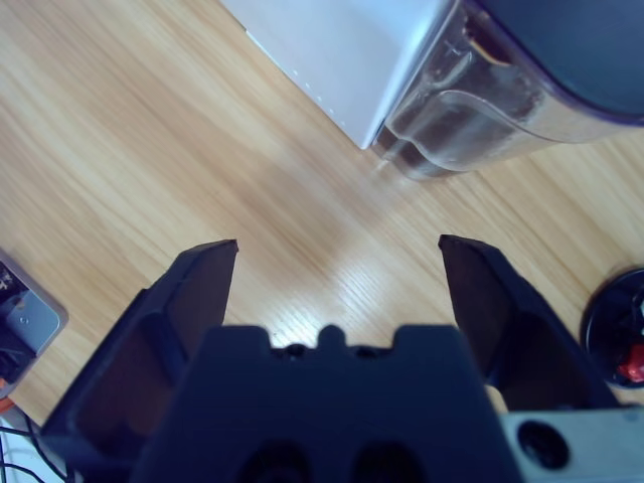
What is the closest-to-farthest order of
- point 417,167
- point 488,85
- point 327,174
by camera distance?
point 488,85, point 417,167, point 327,174

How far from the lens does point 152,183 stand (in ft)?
0.783

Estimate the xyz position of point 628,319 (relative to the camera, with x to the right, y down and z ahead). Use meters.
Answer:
(0.253, 0.054, 0.247)

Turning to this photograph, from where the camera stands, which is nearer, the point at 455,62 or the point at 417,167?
the point at 455,62

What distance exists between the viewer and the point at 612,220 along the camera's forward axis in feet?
0.812

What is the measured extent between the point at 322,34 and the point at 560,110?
106 millimetres

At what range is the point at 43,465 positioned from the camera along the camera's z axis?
269 millimetres

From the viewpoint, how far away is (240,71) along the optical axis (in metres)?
0.230

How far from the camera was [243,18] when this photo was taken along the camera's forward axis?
210mm

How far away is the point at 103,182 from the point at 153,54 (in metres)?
0.107

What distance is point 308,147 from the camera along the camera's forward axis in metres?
0.238

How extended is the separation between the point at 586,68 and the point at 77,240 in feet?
1.058

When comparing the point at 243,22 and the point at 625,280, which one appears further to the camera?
the point at 625,280

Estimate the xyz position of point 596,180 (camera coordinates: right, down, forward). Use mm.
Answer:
(220, -63, 244)

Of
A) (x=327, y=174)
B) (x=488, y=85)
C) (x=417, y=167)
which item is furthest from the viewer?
(x=327, y=174)

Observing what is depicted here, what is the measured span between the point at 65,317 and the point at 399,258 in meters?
0.286

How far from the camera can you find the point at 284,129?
0.236m

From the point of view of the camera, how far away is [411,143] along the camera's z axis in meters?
0.175

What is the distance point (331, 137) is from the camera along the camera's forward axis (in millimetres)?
237

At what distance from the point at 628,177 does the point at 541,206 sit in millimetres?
79

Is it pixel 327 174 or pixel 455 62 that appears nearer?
pixel 455 62

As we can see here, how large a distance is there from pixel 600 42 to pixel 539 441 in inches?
3.74

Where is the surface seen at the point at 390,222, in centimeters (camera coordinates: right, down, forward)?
(5.0, -2.7, 24.6)
